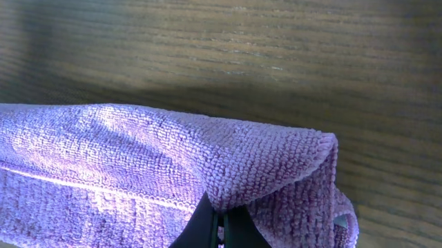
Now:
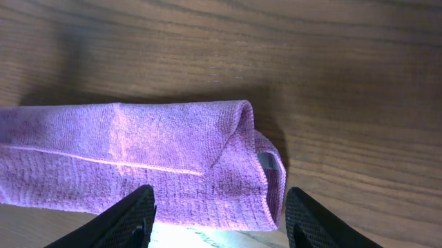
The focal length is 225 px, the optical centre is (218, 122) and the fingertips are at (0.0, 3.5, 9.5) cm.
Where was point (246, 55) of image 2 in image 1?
[291, 32]
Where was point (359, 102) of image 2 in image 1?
out of view
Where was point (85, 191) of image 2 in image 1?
[49, 228]
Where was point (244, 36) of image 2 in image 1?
[287, 3]
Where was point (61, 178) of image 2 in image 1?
[24, 200]
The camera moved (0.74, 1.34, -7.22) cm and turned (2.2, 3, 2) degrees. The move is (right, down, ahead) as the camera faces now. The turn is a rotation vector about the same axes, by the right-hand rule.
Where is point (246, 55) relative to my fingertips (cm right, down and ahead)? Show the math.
Same point in image 1: (291, 32)
Lens distortion: small
Corrected for the turn = (291, 32) rotated by (-2.2, -3, -2) degrees = (274, 41)
Disparity in x = 274 - 246 = 28 px
Pixels from centre = 274 - 218 = 56 px
Depth = (focal length × move right - pixels from centre × move ahead) / disparity = (225 × 0.74 - 56 × (-7.22)) / 28 = (166.5 - (-404.32)) / 28 = 570.82 / 28 = 20.4 cm
Right of the camera = (x - centre x) × depth / focal length = (246 - 218) × 20.4 / 225 = 2.5 cm
Down from the camera = (y - centre y) × depth / focal length = (55 - 122) × 20.4 / 225 = -6.1 cm
From the fingertips = (right, down, depth) - fingertips = (2.5, -6.1, 20.4) - (0.0, 3.5, 9.5) = (2.5, -9.6, 10.9) cm
Between the fingers? no
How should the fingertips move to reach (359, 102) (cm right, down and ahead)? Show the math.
Same point in image 1: out of view, so can't triangulate
Estimated depth ≈ 17.7 cm
Right of the camera = (x - centre x) × depth / focal length = (359 - 218) × 17.7 / 225 = 11.1 cm
Down from the camera = (y - centre y) × depth / focal length = (102 - 122) × 17.7 / 225 = -1.6 cm
From the fingertips = (right, down, depth) - fingertips = (11.1, -1.6, 17.7) - (0.0, 3.5, 9.5) = (11.1, -5.1, 8.2) cm
Between the fingers? no
